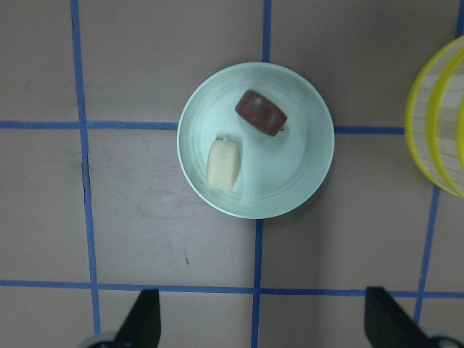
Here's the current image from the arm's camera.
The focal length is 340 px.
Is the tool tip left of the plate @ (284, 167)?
yes
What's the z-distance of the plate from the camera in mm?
about 412 mm
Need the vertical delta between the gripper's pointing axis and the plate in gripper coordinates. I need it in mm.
up: 40 mm
